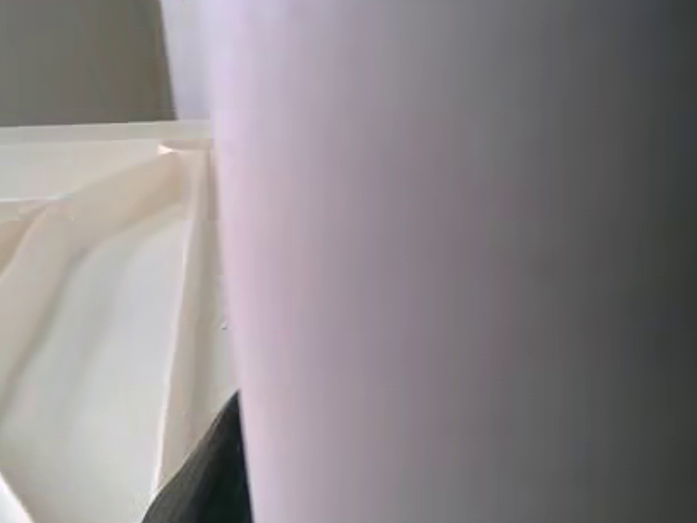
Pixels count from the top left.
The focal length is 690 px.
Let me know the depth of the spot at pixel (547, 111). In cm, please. 4.6 cm
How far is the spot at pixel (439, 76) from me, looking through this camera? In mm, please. 47 mm
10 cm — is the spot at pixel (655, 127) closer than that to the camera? yes
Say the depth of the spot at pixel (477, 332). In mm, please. 51 mm
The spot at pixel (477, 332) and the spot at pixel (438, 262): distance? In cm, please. 0.6 cm
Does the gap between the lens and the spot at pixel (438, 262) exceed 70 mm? no
